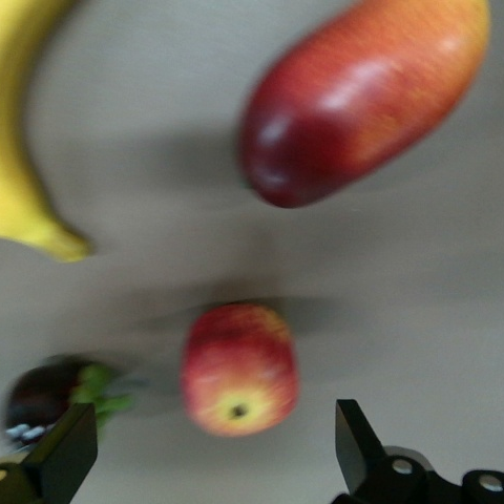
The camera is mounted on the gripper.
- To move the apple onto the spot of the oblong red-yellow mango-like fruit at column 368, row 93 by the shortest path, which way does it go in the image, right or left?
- Right.
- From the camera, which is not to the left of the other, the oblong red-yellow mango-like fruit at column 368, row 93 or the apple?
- The oblong red-yellow mango-like fruit.
